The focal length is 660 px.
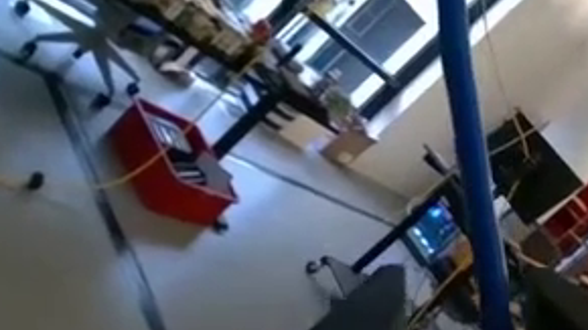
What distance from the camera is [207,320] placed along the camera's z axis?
269.2 centimetres

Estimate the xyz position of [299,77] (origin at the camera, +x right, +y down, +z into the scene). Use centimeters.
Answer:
(3.8, -41.0, 314.5)

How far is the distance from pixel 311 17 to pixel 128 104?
1565 millimetres

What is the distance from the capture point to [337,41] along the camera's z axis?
4.798 metres

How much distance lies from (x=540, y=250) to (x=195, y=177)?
2.079 metres

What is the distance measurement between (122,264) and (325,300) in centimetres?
137.2

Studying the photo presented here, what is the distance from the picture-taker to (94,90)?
3.470 metres

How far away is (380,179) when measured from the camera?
5.894 metres

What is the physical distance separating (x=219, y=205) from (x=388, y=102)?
2.656m

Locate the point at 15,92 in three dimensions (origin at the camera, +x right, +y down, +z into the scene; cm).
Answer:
(-112.5, -29.8, 293.5)

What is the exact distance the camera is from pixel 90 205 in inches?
106.85

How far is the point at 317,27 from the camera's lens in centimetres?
465.6

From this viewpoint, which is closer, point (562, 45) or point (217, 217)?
point (217, 217)

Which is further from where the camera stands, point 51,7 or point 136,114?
point 51,7

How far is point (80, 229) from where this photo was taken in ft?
8.342

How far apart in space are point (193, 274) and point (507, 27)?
2.857 metres

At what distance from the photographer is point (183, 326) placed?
2.543 meters

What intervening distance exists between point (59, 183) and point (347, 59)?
2.781m

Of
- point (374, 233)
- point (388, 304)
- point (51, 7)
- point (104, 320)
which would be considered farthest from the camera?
point (374, 233)

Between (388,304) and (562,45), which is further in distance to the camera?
(562,45)

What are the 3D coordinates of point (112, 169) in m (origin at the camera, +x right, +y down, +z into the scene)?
(-0.767, 0.020, 3.018)

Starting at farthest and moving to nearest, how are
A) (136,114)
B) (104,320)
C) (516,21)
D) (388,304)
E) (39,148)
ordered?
(516,21), (136,114), (39,148), (104,320), (388,304)

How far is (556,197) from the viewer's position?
344.0 cm
